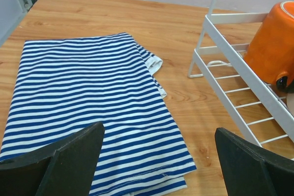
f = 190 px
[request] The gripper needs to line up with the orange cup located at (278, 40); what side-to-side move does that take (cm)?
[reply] right 14.7
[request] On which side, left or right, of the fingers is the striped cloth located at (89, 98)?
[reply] left
